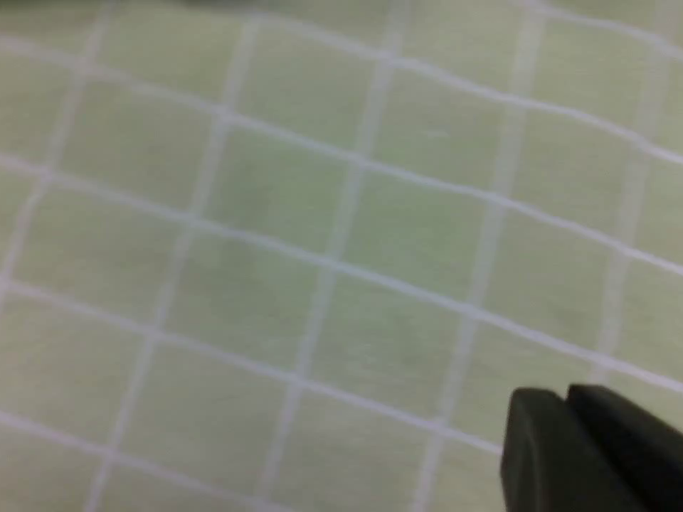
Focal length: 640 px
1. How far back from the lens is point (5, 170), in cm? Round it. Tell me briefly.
I'd estimate 21cm.
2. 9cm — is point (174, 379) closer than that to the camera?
No
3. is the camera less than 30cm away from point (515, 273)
Yes
